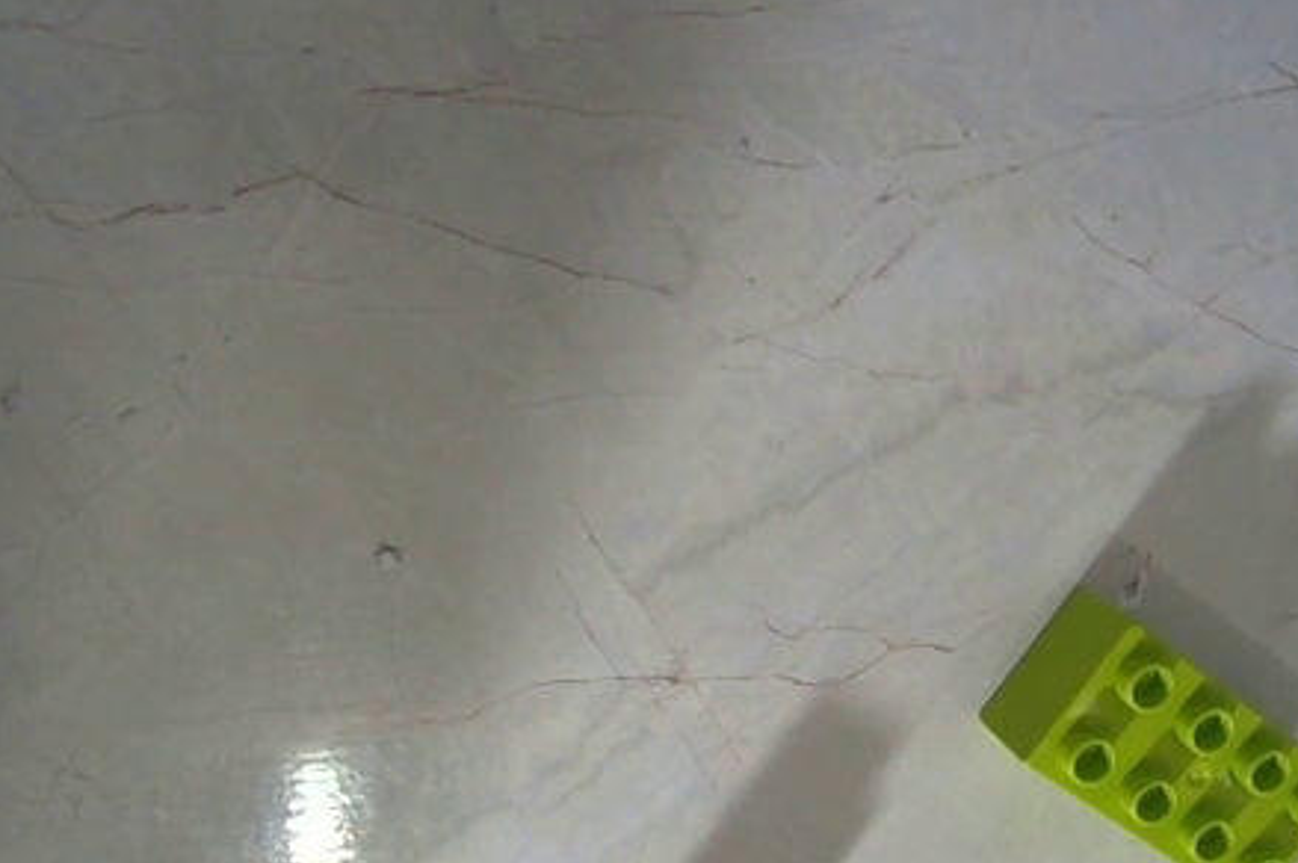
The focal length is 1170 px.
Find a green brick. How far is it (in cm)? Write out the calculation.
Pixel: (1104, 710)
Opposite edges: (1120, 823), (1219, 687)
Span in the image = √((1219 - 1120)² + (823 - 687)²) = 168 px
Actual span ≈ 3.0 cm
Distance = focal length · actual span / span in the image = 1170 · 3.0 / 168 = 20.9 cm
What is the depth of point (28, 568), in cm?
18.0
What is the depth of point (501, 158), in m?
0.177
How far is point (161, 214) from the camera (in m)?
0.170
